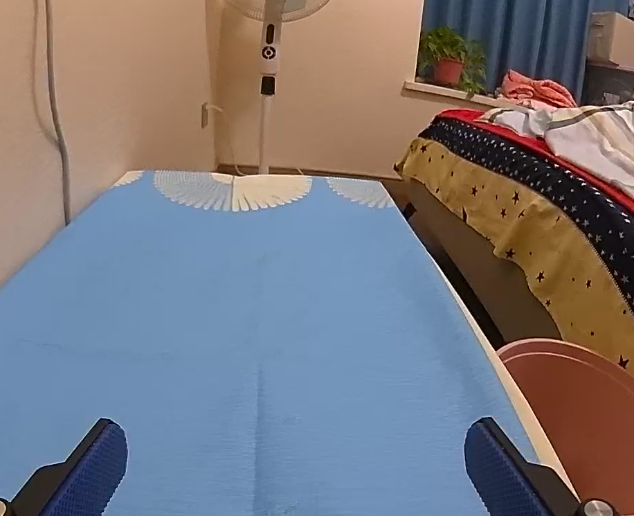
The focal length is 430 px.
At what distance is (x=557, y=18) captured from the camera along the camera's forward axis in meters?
1.960

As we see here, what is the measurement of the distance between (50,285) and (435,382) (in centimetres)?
36.6

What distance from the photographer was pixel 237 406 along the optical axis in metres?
0.269

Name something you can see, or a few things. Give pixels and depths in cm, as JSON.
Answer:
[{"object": "blue cloth", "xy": [227, 349], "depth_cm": 32.2}]

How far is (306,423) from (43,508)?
21.6cm

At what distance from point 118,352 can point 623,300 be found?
0.546 m

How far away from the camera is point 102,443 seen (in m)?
0.086

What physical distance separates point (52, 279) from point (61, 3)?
0.333 metres

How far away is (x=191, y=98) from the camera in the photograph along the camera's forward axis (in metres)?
1.152

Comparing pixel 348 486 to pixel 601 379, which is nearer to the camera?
pixel 348 486

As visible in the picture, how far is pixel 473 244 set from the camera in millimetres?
879

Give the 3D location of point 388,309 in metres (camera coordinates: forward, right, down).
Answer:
(0.398, 0.068, 0.048)

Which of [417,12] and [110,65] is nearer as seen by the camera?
[110,65]

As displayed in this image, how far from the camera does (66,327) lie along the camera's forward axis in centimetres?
31.4

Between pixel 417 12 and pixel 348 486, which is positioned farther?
pixel 417 12

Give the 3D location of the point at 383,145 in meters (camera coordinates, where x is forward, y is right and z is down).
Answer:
(1.722, 0.275, -0.468)

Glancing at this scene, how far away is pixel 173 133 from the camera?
1013 millimetres

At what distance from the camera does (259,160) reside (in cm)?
151.0
